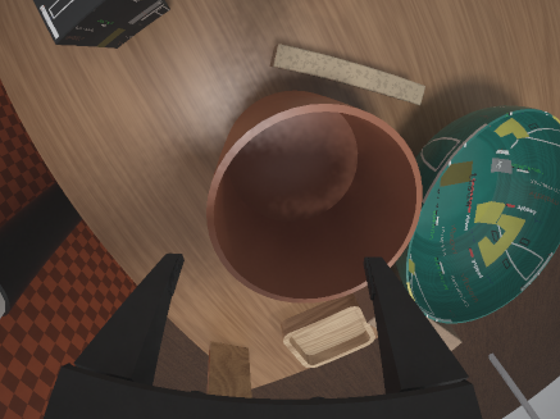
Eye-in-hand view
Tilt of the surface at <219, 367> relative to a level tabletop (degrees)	90
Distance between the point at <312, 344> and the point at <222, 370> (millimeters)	111
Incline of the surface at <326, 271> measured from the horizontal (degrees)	89
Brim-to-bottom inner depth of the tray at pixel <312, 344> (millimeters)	16
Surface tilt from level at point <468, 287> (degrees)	70
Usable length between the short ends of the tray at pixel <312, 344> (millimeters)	81
